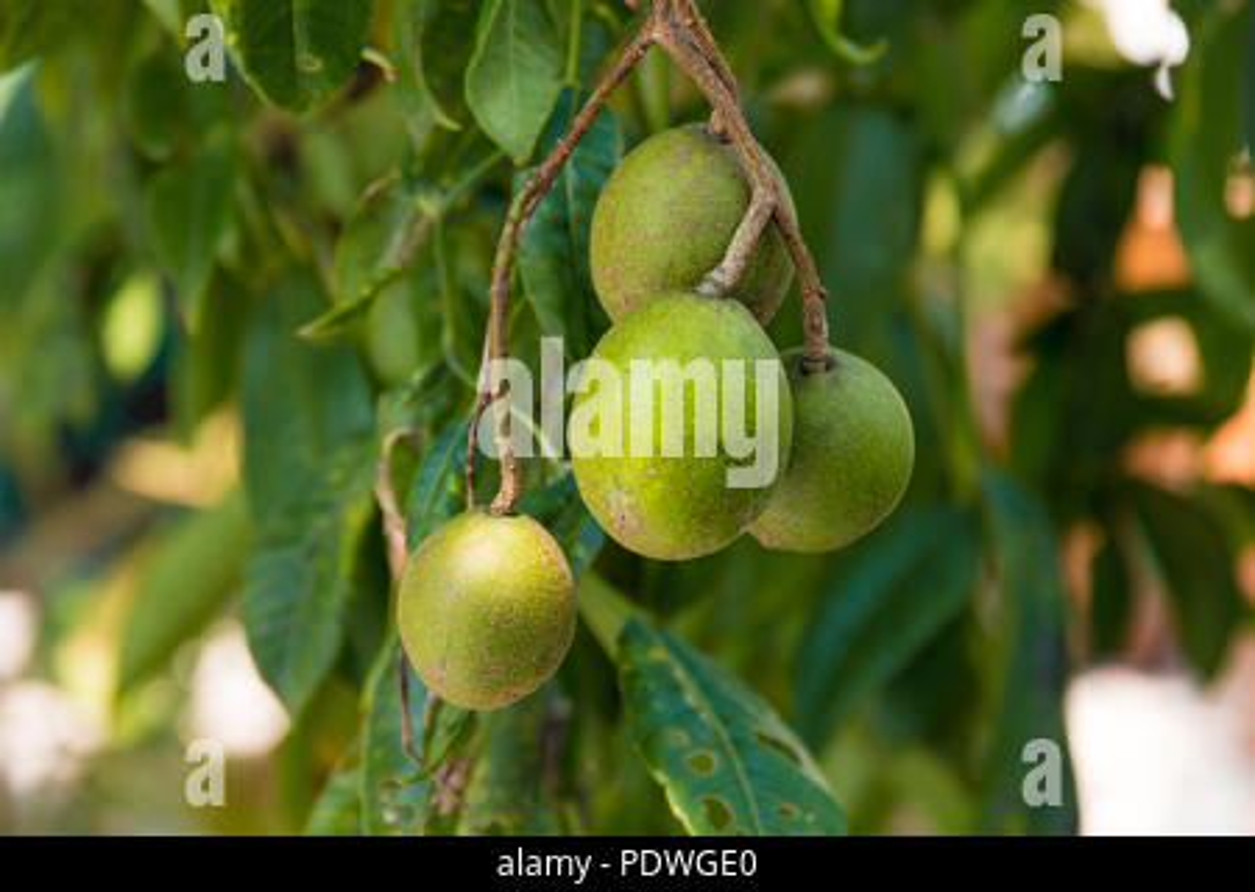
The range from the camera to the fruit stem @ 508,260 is 0.612 meters.
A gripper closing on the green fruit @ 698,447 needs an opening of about 0.053 meters.
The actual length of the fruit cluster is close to 0.154 meters.
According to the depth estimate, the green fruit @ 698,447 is 0.573 meters from the camera.
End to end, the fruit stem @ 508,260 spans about 0.134 meters.
